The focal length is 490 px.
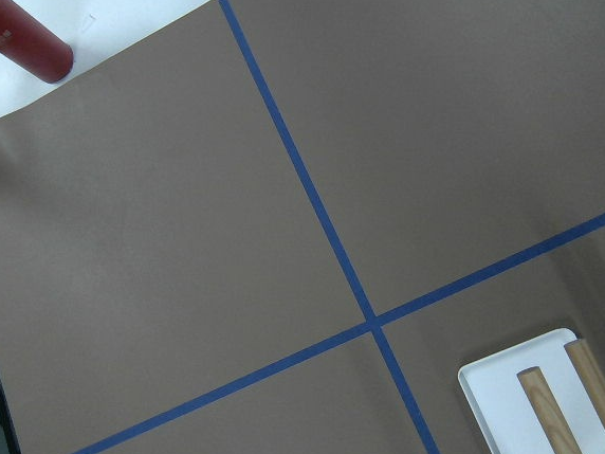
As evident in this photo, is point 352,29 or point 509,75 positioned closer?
point 509,75

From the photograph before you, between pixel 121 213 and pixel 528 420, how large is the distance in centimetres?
45.0

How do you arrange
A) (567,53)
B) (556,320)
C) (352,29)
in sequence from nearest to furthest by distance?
(556,320) → (567,53) → (352,29)

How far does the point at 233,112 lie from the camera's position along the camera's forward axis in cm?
53.3

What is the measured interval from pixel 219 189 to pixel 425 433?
0.31 metres

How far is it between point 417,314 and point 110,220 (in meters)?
0.34

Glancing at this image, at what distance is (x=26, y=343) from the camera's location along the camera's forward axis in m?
0.54

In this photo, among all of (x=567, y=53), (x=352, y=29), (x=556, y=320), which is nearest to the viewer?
(x=556, y=320)

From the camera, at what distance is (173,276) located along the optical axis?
20.30 inches

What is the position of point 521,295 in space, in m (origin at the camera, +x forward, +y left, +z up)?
(0.446, -0.198, -0.062)

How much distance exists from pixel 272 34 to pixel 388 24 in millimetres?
125

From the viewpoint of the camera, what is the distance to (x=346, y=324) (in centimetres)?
47.2

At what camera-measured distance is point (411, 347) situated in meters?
0.46

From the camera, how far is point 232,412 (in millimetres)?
480

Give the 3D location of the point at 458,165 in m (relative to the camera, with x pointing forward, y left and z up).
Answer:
(0.477, -0.150, 0.059)

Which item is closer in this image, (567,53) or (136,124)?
(567,53)

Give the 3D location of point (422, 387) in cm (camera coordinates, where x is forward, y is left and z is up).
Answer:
(44.9, -11.0, -14.7)

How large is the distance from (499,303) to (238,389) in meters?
0.26

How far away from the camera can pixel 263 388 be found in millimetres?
477

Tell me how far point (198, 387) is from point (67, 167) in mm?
293

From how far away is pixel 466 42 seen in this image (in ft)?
1.62

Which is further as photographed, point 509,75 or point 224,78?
point 224,78

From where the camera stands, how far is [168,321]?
1.667ft
